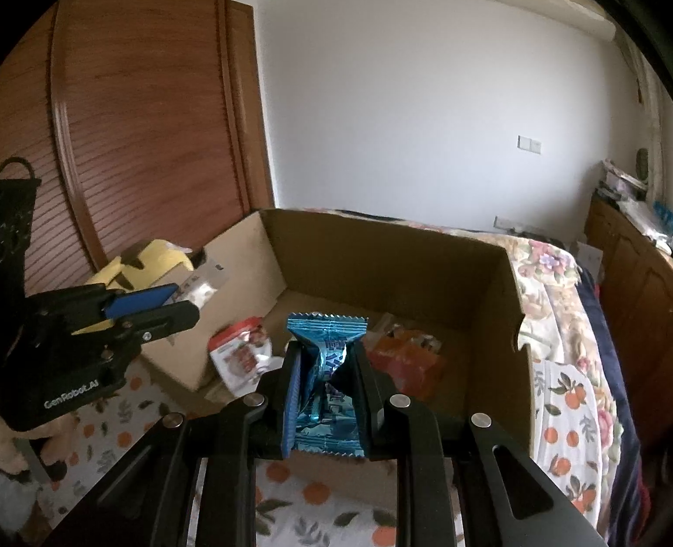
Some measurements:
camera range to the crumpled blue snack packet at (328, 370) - 0.11 m
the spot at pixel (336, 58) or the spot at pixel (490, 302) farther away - the spot at pixel (336, 58)
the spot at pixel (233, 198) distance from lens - 1.05 m
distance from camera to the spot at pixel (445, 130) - 1.46 m
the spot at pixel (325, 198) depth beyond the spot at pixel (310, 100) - 0.43 m
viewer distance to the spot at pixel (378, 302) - 0.34 m
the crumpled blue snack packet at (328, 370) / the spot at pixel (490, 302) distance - 0.21 m
